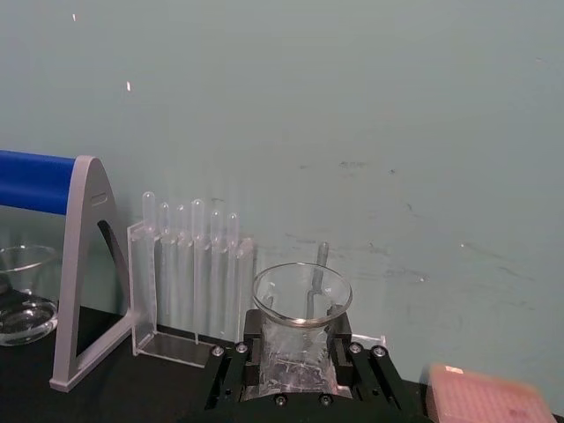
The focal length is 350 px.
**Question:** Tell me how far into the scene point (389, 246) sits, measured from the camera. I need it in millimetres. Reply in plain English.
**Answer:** The estimated depth of point (389, 246) from the camera is 427 millimetres.

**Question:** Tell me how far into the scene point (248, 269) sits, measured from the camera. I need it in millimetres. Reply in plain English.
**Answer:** The estimated depth of point (248, 269) from the camera is 474 millimetres.

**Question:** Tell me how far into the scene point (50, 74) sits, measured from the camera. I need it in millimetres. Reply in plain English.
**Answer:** The estimated depth of point (50, 74) from the camera is 486 millimetres.

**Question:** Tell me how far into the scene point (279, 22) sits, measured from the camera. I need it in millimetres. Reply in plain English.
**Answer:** The estimated depth of point (279, 22) from the camera is 392 millimetres.

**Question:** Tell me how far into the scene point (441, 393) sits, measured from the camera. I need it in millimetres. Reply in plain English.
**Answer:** The estimated depth of point (441, 393) from the camera is 387 millimetres.

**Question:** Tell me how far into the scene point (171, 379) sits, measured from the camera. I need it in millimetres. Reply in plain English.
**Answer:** The estimated depth of point (171, 379) from the camera is 437 millimetres.

